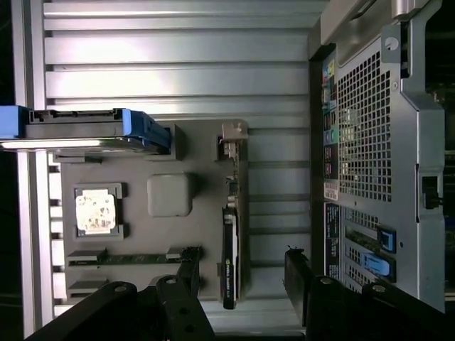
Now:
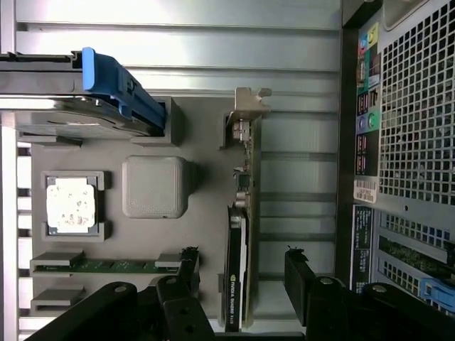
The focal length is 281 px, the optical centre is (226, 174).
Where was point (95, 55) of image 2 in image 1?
[131, 112]
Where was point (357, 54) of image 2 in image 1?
[321, 81]
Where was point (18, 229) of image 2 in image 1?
[51, 233]
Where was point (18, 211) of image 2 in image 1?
[51, 218]
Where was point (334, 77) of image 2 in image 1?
[305, 98]
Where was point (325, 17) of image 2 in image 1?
[295, 51]
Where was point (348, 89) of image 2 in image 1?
[315, 109]
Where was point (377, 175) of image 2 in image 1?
[338, 178]
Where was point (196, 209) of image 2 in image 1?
[197, 210]
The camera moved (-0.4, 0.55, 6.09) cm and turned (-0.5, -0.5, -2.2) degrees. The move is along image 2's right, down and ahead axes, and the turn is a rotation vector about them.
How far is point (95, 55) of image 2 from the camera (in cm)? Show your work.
In image 1: (131, 112)
Lens distortion: small
With the camera's turn undone = (131, 112) rotated by (0.5, 0.5, 2.2) degrees = (136, 106)
Parallax in y = 106 - 55 = 51 px
Pixels from centre = 106 - 174 = -68 px
Depth = (focal length * move down - pixels from centre * move ahead) / parallax = (281 * 0.55 - (-68) * 6.09) / 51 = (154.55 - (-414.12)) / 51 = 568.67 / 51 = 11.2 cm
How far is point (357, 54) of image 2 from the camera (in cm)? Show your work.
In image 1: (321, 81)
Lens distortion: small
With the camera's turn undone = (321, 81) rotated by (0.5, 0.5, 2.2) degrees = (328, 82)
Parallax in x = 328 - 357 = -29 px
Pixels from centre = 328 - 226 = 102 px
Depth = (focal length * move right - pixels from centre * move ahead) / parallax = (281 * (-0.4) - 102 * 6.09) / (-29) = (-112.4 - 621.18) / (-29) = -733.58 / (-29) = 25.3 cm
